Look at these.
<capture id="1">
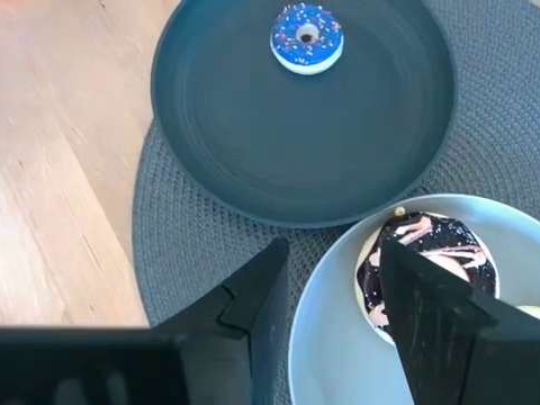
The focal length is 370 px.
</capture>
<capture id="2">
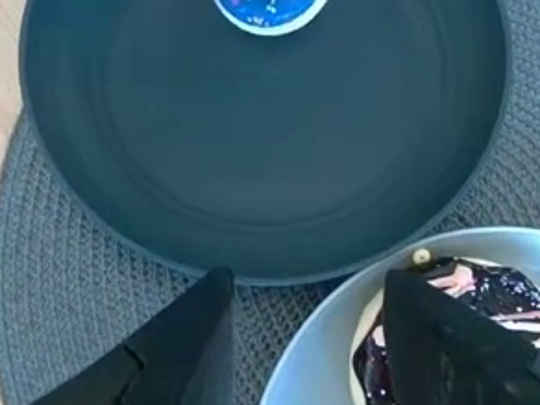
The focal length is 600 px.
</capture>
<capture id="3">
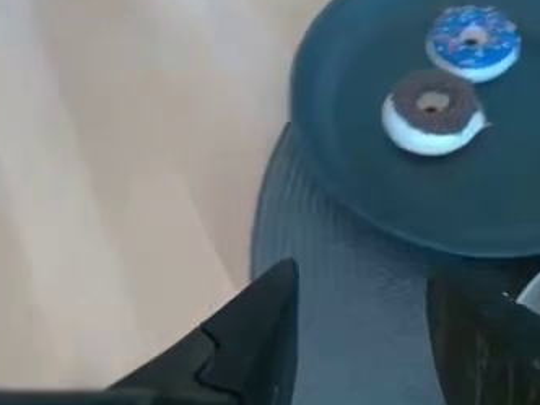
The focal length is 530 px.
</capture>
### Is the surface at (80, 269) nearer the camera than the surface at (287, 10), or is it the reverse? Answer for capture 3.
the surface at (80, 269)

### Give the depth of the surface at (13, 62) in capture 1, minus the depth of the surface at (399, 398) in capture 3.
51 mm

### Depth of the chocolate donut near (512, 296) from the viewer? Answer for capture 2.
roughly 214 mm

